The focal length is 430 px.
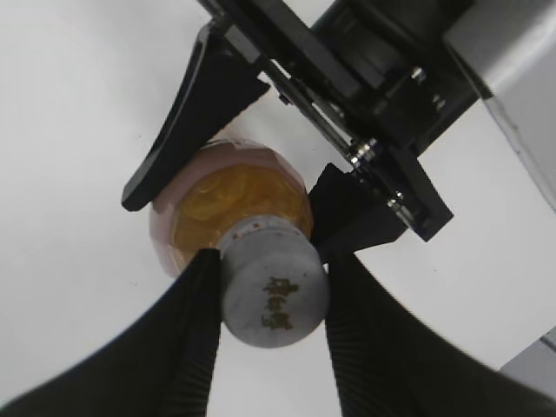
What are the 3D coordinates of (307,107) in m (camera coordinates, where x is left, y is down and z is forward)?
(-0.011, -0.034, 0.172)

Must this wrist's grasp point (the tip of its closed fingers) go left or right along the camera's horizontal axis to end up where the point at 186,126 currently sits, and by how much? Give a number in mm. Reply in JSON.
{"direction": "left", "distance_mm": 31}

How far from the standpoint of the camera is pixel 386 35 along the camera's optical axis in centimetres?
13.9

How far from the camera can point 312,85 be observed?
16.0 cm

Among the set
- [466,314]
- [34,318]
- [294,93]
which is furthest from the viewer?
[466,314]

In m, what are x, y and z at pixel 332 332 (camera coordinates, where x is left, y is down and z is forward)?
(-0.014, 0.037, 0.113)

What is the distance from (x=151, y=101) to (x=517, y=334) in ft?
1.473

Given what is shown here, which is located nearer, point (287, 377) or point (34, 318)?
point (34, 318)

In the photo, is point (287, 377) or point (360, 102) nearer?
point (360, 102)

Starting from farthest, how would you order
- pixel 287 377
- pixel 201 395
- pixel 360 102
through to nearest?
pixel 287 377
pixel 360 102
pixel 201 395

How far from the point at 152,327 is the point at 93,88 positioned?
9.64 inches

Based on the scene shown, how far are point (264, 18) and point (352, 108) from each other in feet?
0.139

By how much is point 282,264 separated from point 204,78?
0.068m

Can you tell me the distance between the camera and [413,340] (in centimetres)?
7.5

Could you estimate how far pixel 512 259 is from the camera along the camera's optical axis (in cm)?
44.2

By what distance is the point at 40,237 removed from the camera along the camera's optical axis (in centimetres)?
29.8

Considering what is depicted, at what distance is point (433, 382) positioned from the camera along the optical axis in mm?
63

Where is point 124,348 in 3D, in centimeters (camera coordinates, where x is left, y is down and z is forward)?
(2.7, 2.7, 7.4)

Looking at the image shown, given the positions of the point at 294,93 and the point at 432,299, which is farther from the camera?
the point at 432,299

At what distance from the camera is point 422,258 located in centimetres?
40.6

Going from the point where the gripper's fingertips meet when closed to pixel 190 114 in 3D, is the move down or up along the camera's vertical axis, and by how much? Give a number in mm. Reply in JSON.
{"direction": "up", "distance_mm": 52}

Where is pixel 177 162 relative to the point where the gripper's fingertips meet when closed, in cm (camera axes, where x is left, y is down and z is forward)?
(3.6, -3.6, 3.3)

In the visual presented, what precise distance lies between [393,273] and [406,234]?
0.126 feet

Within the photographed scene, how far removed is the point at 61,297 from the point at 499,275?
0.407m

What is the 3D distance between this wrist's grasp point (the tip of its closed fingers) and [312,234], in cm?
7.3

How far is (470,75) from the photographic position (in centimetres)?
9.9

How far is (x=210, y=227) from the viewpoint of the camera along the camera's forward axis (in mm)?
147
